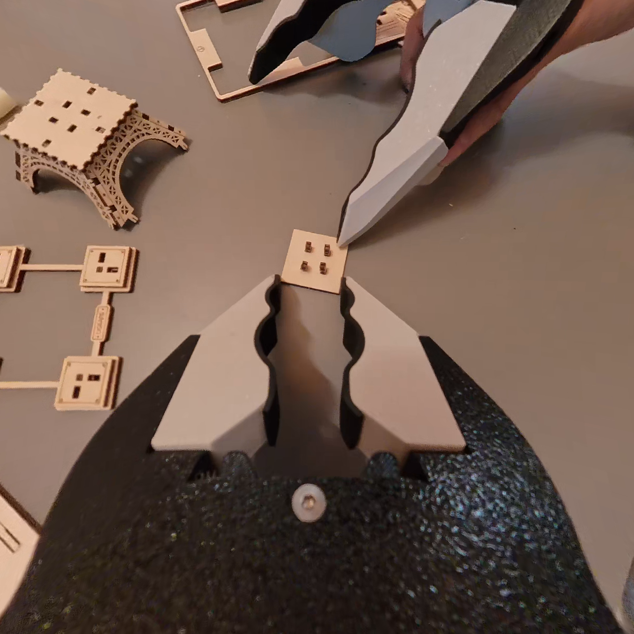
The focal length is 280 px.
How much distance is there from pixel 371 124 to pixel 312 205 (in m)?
0.071

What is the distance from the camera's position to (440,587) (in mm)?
43

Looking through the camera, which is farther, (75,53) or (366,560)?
(75,53)

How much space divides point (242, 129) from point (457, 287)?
162 mm

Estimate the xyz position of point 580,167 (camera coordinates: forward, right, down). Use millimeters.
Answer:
(176, 164, -94)

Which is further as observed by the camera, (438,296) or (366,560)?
(438,296)

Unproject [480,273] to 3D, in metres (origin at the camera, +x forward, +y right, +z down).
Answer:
(0.159, 0.091, -0.025)

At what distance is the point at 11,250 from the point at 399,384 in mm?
202

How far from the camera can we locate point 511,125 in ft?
0.596

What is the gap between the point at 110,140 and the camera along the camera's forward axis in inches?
5.39

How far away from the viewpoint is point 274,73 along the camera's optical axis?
180mm

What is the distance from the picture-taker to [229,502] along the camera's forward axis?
0.166 ft

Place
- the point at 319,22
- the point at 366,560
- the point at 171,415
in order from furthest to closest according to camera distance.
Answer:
1. the point at 319,22
2. the point at 171,415
3. the point at 366,560

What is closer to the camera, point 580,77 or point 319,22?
point 319,22

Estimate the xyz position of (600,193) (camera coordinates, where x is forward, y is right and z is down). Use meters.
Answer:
(0.173, 0.172, -0.075)

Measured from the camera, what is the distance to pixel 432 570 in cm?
4.4

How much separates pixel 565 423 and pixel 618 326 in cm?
6.2

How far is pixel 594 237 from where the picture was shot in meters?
0.166

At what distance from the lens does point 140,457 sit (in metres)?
0.061

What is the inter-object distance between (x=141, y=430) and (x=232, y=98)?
20.2 centimetres

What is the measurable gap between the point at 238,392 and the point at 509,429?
0.067 m

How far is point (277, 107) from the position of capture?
7.02 inches

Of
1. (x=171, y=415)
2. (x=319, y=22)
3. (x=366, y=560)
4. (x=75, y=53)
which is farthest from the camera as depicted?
(x=75, y=53)
